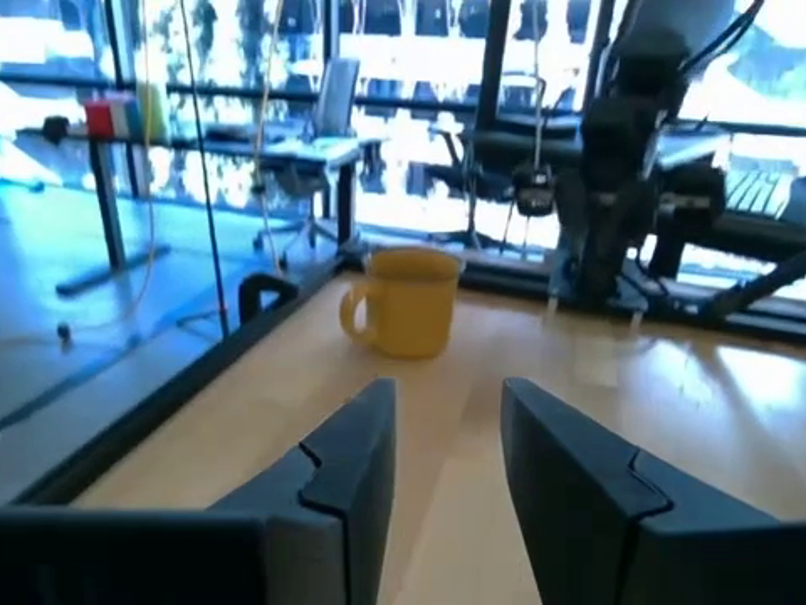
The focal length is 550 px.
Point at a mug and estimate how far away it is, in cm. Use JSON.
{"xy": [405, 291], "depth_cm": 55.9}
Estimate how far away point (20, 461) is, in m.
1.605
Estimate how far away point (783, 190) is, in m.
1.077
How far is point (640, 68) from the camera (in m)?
0.503
